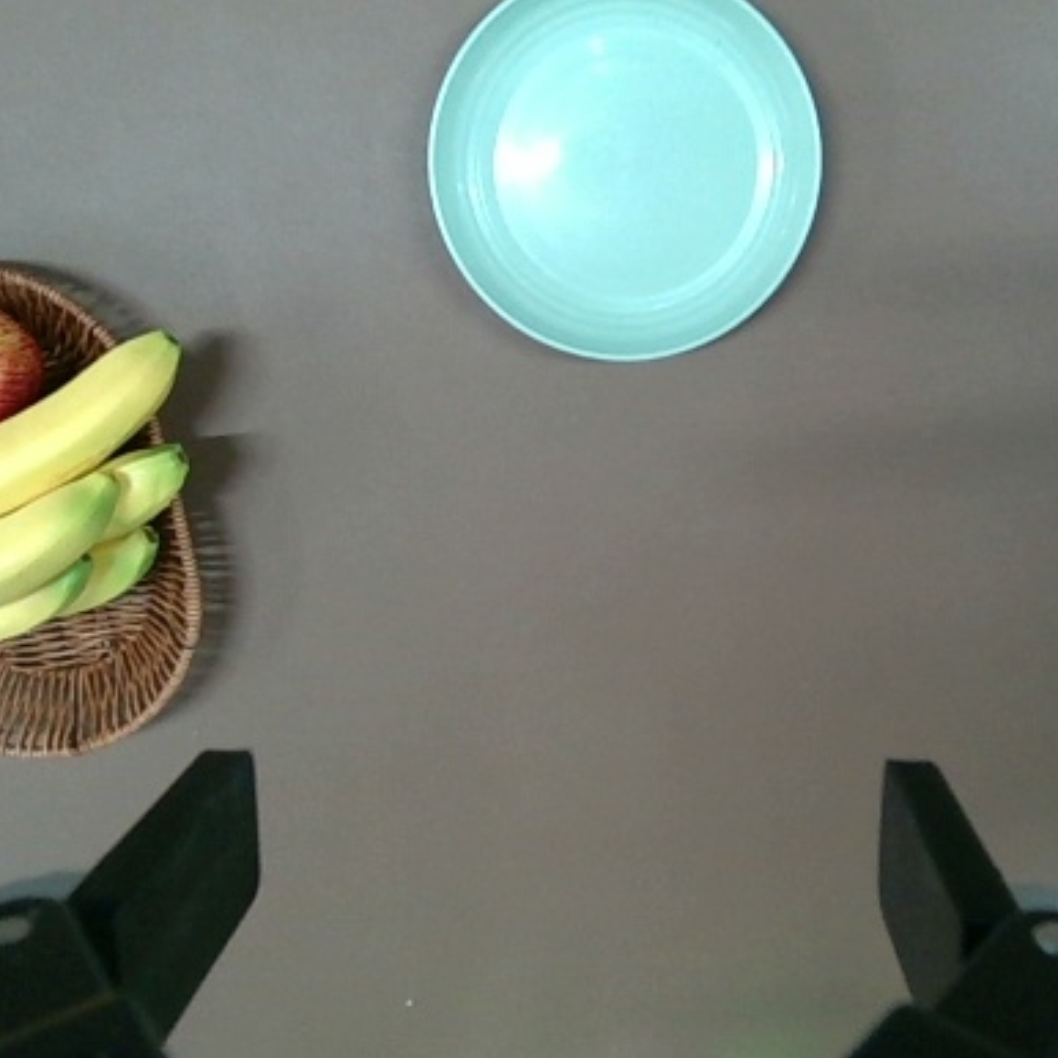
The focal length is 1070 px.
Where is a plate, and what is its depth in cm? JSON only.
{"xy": [626, 119], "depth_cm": 55.0}
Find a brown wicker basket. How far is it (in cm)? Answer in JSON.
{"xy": [61, 692], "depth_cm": 60.6}
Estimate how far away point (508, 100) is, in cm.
54.7
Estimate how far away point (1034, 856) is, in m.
0.635
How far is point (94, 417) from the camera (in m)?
0.514
